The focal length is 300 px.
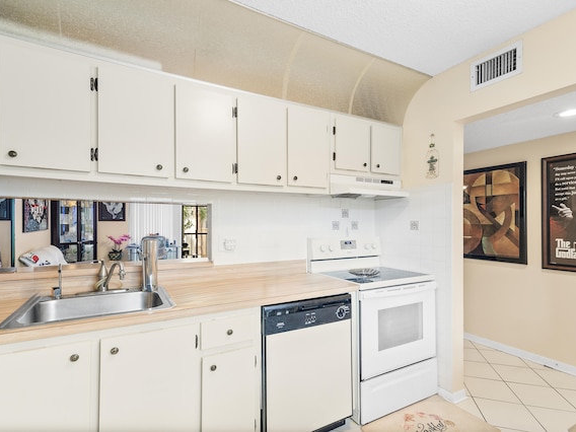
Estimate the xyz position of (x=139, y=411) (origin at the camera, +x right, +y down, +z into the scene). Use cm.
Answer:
(-70, 91, 143)

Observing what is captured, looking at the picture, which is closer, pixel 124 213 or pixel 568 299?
pixel 124 213

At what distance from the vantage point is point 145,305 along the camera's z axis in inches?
74.1

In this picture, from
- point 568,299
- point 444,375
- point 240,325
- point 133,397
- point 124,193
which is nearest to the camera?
point 133,397

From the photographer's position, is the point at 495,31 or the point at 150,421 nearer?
the point at 150,421

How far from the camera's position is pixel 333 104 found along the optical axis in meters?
2.50

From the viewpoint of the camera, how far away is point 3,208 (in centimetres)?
178

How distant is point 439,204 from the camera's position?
2480 mm

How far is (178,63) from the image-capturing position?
76.1 inches

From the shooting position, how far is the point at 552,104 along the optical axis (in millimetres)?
2289

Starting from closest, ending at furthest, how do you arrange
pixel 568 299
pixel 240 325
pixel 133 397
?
1. pixel 133 397
2. pixel 240 325
3. pixel 568 299

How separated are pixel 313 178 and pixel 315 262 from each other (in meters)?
0.74

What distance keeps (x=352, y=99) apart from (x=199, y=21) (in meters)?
1.31

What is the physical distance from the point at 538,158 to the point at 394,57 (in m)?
2.00

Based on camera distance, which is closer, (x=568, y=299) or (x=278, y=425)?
(x=278, y=425)

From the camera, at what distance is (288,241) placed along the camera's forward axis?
2.59 meters

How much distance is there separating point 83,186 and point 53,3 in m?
0.97

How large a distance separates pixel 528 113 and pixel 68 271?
139 inches

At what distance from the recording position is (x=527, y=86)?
1892 mm

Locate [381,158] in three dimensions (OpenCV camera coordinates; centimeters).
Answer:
(84, -51, 270)

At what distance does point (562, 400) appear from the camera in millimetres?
2387

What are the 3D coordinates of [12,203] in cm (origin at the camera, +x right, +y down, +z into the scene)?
(-161, -7, 180)

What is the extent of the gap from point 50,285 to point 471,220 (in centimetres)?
404
